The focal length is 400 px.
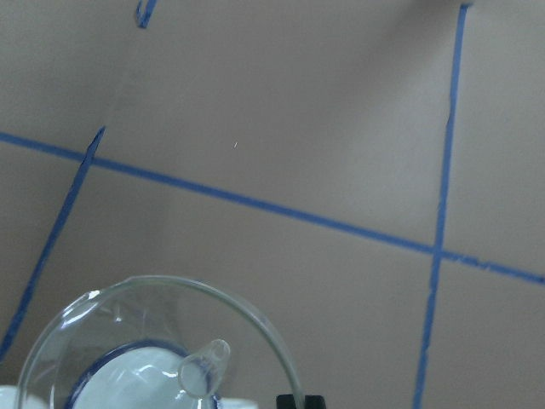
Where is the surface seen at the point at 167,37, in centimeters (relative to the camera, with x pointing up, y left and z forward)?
(19.9, 12.4, 46.8)

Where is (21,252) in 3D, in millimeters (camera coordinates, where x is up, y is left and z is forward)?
(-46, 247, 389)

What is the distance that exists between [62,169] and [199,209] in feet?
0.491

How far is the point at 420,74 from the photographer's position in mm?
486

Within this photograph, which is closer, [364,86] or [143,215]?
[143,215]

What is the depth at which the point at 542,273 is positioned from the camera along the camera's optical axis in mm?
432

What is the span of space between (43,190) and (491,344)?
0.490 m

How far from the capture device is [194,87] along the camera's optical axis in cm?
45.4

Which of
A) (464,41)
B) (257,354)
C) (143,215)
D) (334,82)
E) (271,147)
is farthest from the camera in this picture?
(464,41)

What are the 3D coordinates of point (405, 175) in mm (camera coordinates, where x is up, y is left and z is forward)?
(35, -151, 449)

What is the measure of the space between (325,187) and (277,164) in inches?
2.34

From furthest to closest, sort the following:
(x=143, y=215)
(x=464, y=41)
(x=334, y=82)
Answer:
1. (x=464, y=41)
2. (x=334, y=82)
3. (x=143, y=215)

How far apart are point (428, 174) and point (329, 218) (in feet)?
0.423

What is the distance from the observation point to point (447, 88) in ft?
1.589

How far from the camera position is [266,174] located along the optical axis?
43.4 centimetres

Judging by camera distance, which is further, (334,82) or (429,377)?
(334,82)

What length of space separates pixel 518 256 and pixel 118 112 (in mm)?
469

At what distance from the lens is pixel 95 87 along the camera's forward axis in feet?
1.453

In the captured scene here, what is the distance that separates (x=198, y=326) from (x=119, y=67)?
0.991 feet

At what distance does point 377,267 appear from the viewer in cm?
41.8

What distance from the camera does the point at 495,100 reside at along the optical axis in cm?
48.6

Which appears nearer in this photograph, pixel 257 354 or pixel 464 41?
pixel 257 354

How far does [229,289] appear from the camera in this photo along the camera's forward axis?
1.306 ft
